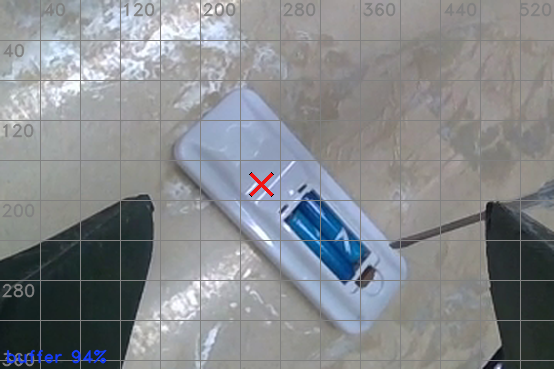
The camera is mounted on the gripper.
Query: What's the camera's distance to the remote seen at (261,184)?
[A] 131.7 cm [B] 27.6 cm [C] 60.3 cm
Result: [B] 27.6 cm
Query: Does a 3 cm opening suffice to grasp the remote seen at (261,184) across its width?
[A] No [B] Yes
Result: [A] No
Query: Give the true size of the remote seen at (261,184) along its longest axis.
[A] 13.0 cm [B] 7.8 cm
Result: [A] 13.0 cm
